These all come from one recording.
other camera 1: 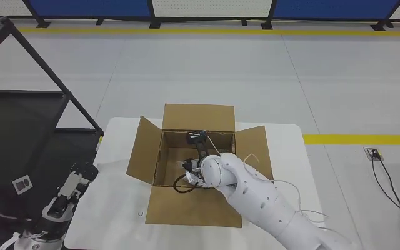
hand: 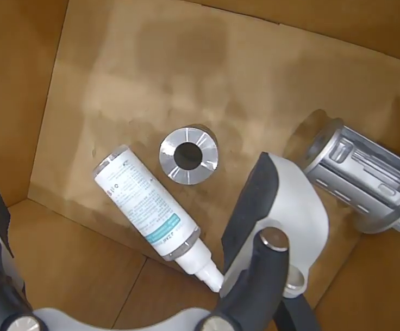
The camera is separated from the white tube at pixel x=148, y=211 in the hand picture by 202 mm.
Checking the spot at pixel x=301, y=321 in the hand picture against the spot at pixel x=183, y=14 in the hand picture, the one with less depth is the spot at pixel x=301, y=321 in the hand picture.
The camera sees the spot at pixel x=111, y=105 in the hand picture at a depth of 224 mm.
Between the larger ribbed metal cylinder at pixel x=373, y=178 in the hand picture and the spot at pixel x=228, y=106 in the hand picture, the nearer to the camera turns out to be the larger ribbed metal cylinder at pixel x=373, y=178 in the hand picture.
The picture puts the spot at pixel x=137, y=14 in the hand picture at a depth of 205 mm.
